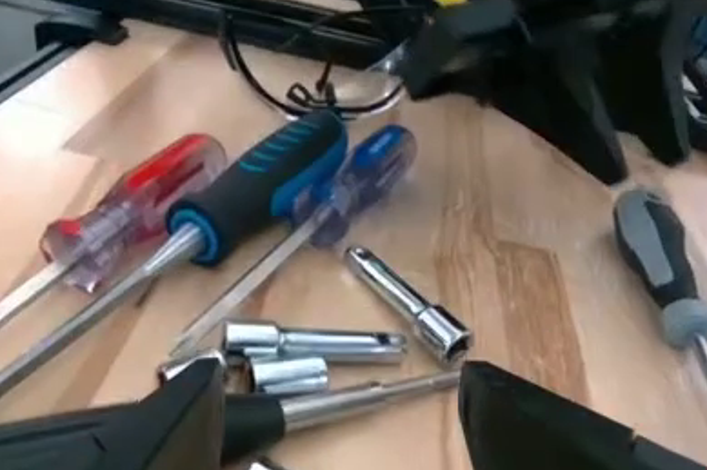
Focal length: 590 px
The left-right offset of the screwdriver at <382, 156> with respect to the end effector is 3.6 centimetres right.
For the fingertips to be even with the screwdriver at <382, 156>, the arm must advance 21.1 centimetres.
